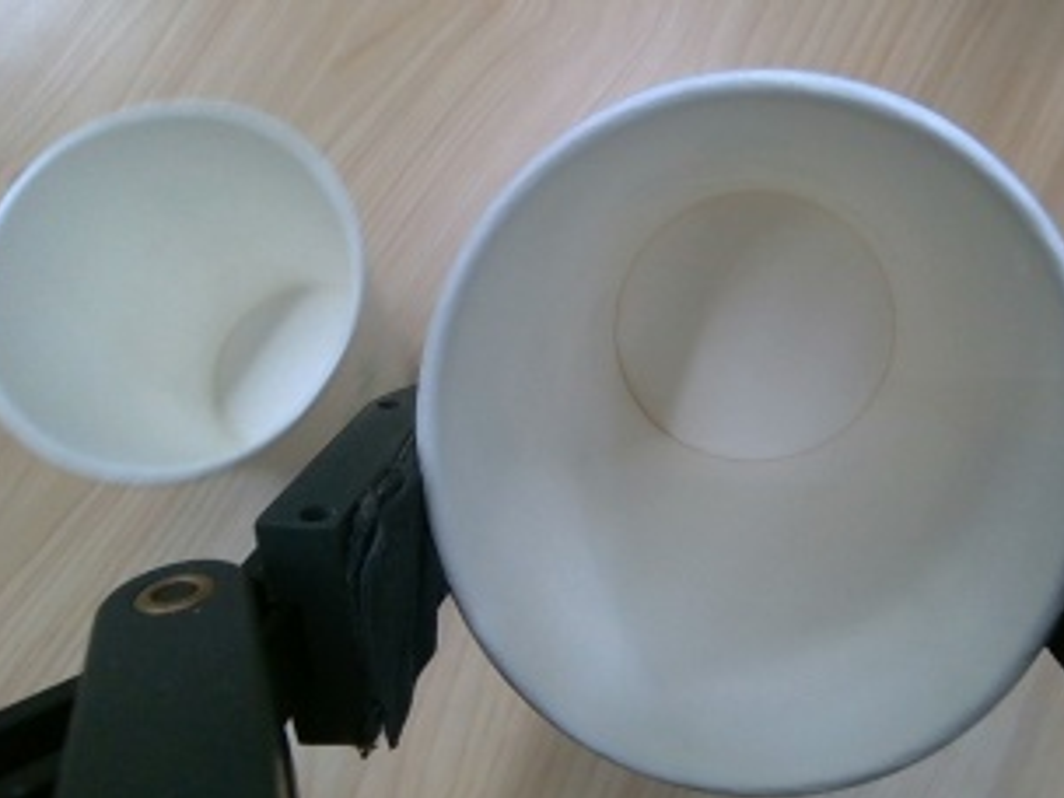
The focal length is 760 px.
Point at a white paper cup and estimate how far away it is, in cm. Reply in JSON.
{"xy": [768, 425], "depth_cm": 13.5}
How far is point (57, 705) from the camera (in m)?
0.06
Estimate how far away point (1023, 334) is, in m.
0.09
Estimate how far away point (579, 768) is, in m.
0.20
